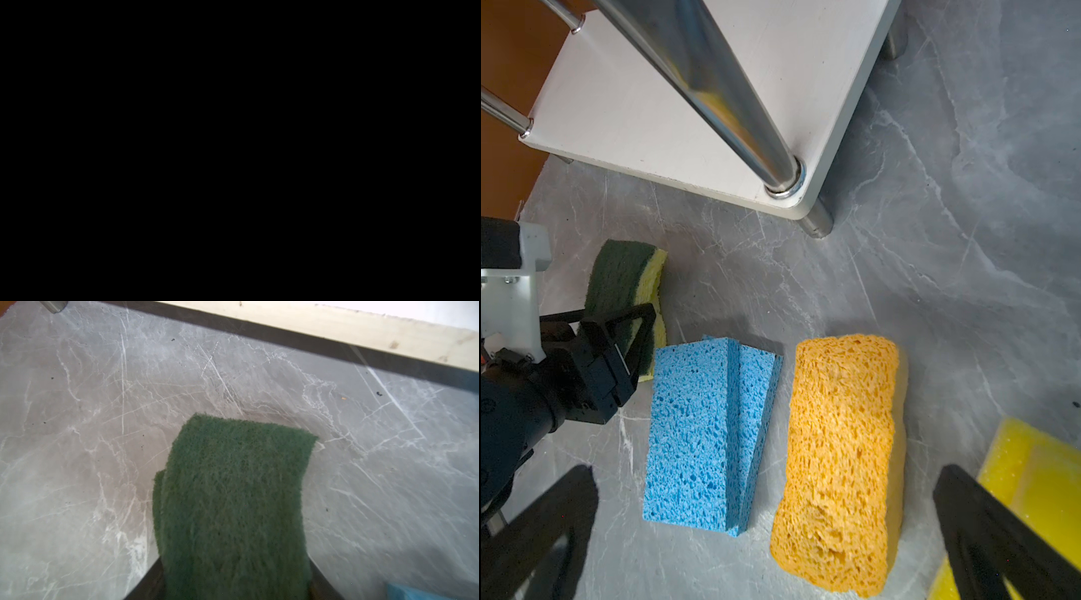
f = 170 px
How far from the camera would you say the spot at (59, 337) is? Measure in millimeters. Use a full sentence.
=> From where the picture was taken, the spot at (59, 337) is about 203mm away.
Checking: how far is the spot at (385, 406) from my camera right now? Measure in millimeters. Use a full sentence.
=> Relative to the camera, the spot at (385, 406) sits at a depth of 130mm.
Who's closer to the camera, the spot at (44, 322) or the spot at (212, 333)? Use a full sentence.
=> Weighing the spot at (44, 322) against the spot at (212, 333) for camera distance, the nearer is the spot at (212, 333).
